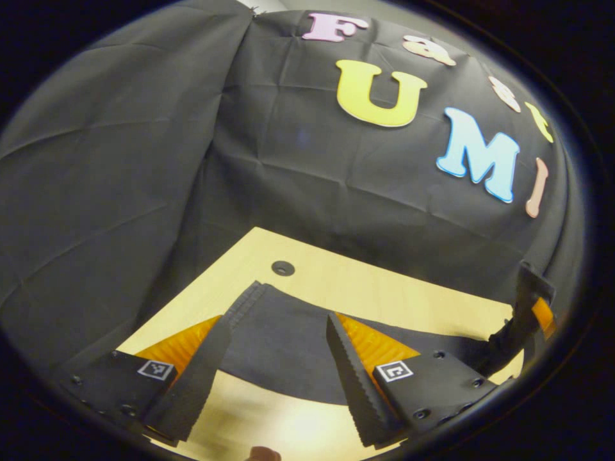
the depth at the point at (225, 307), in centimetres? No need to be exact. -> 31 centimetres from the camera.
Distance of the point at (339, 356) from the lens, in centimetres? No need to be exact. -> Depth: 10 centimetres.
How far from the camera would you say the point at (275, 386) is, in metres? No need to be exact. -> It's roughly 0.21 metres from the lens.
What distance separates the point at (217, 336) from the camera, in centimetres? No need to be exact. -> About 11 centimetres from the camera.
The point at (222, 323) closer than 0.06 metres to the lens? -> No
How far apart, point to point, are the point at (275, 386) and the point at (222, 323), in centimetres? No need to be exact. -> About 20 centimetres.
